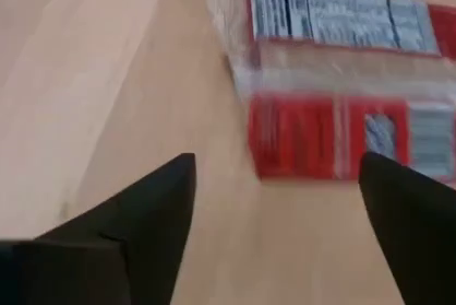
Query: I need the distance between the fingertips and the popcorn bag at [367, 74].
[1] 4.1 inches [2] 6.9 inches
Result: [1] 4.1 inches
